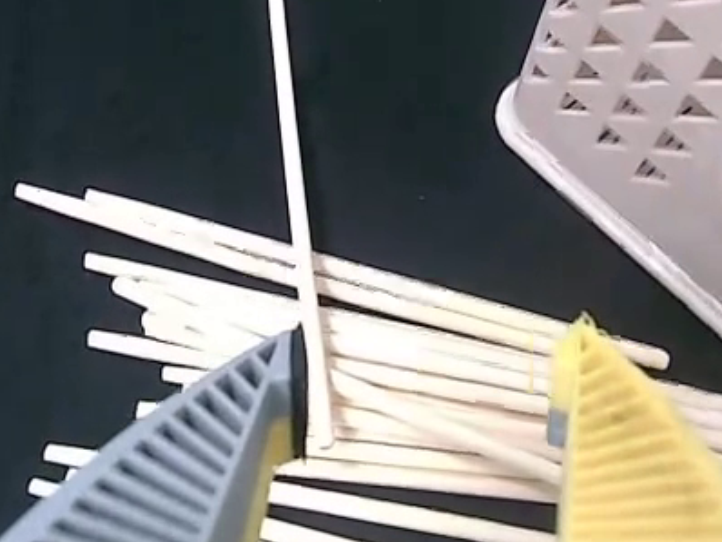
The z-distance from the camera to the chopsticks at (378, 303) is 0.262 meters.
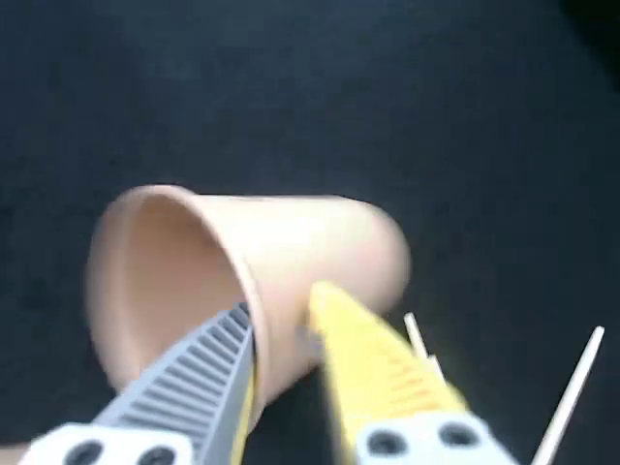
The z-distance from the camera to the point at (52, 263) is 0.160 meters.
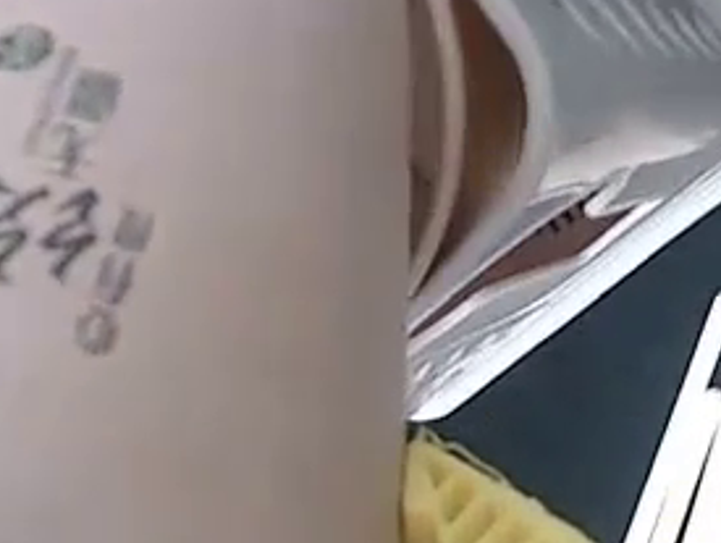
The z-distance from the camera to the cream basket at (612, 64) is 0.179 meters.
